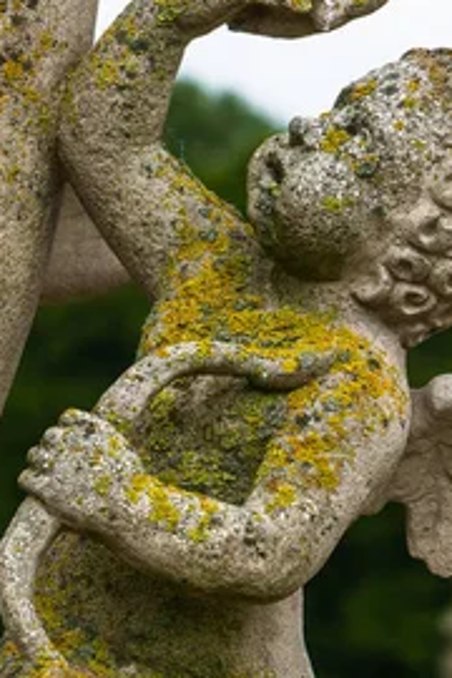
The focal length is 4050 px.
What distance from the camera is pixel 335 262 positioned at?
5.90 metres

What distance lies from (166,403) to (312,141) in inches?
17.1

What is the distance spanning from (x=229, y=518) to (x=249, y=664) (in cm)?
40

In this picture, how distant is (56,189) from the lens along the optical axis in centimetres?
616

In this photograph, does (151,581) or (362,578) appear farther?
(362,578)

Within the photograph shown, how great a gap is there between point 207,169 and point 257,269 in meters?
45.4

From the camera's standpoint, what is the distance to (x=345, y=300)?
595 cm

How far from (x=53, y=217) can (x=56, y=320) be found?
42211 millimetres

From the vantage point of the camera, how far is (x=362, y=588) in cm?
5087

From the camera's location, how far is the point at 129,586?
581 cm

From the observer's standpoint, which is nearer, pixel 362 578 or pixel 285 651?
pixel 285 651

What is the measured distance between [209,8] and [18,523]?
0.90 m

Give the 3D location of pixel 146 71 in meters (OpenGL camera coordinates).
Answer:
(-0.12, 0.40, -6.03)

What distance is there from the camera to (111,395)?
5684 mm

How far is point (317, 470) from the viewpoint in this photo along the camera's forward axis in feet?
18.5

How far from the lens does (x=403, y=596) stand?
50945 millimetres

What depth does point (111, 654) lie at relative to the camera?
5.78 metres

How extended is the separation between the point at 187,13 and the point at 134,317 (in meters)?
41.2

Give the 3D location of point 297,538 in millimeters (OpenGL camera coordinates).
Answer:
(99, -275, -5571)

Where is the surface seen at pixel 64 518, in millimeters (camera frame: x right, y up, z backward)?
(-221, -245, -5530)

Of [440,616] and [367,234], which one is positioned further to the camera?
[440,616]
